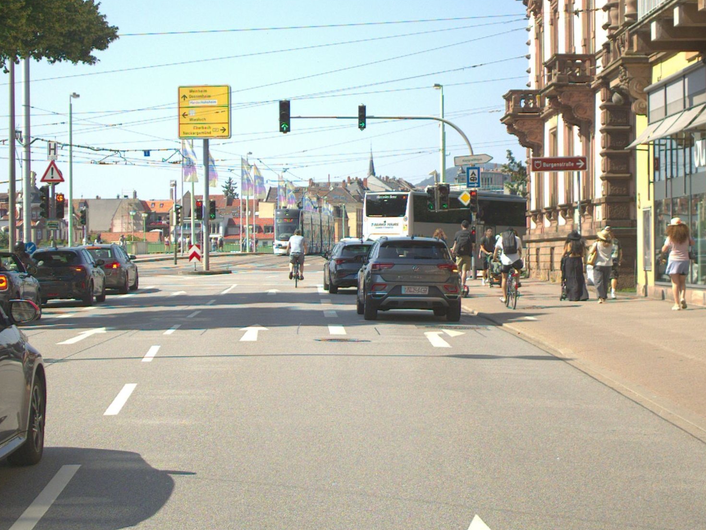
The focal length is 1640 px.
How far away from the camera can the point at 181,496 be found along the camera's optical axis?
958cm

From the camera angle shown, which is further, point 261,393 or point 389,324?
point 389,324

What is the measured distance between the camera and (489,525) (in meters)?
8.81

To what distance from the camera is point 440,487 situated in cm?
998

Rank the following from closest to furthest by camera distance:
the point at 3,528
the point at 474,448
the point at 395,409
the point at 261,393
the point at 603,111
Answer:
the point at 3,528 < the point at 474,448 < the point at 395,409 < the point at 261,393 < the point at 603,111

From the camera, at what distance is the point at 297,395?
15.3 m

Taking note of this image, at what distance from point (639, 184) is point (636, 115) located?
180 centimetres

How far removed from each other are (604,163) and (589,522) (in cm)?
3519

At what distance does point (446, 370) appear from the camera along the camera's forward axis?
18.3 meters

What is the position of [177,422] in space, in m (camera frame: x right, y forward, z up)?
(-1.42, 13.27, -1.26)

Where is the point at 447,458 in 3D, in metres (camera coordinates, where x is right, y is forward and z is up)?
(0.65, 11.31, -1.32)

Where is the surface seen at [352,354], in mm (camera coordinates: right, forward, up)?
(-5, 20269, -1093)

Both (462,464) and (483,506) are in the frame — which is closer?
(483,506)

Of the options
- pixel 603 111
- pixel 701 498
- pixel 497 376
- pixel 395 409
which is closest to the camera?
pixel 701 498

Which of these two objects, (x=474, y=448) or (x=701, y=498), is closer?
(x=701, y=498)

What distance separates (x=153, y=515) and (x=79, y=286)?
30236mm

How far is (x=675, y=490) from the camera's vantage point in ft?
33.6

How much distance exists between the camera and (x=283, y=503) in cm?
933

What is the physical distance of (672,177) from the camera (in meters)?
36.6

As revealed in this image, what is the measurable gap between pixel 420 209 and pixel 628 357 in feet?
146

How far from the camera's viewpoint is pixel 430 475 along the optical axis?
10.4m

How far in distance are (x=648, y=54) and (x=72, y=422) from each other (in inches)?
1034

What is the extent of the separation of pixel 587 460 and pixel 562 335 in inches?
526
